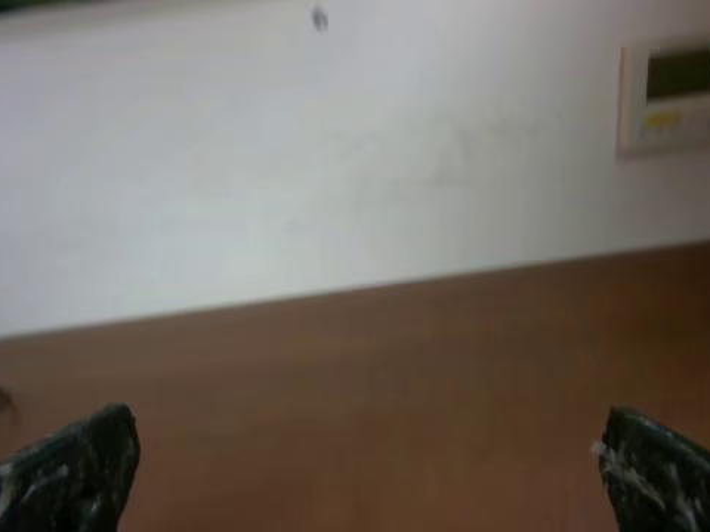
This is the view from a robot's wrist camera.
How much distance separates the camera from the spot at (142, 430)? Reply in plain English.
Along the camera's viewing axis, the spot at (142, 430) is 45.0 cm out.
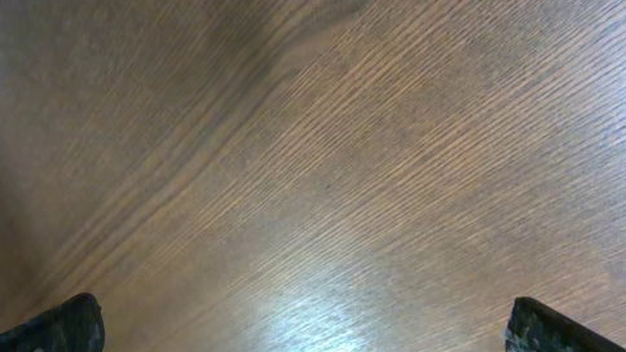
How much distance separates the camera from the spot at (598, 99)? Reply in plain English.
Along the camera's viewing axis, the spot at (598, 99) is 17.5 cm out.
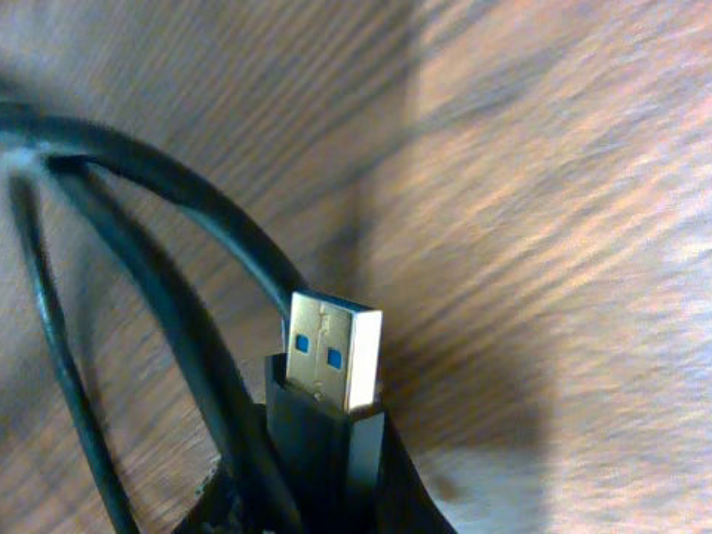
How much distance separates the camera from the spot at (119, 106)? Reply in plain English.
Along the camera's viewing axis, the spot at (119, 106) is 12.0 cm out.
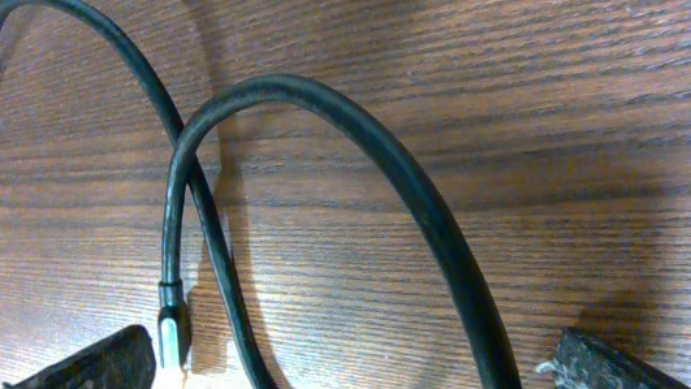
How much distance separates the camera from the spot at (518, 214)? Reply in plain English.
Along the camera's viewing axis, the spot at (518, 214) is 9.7 cm out.
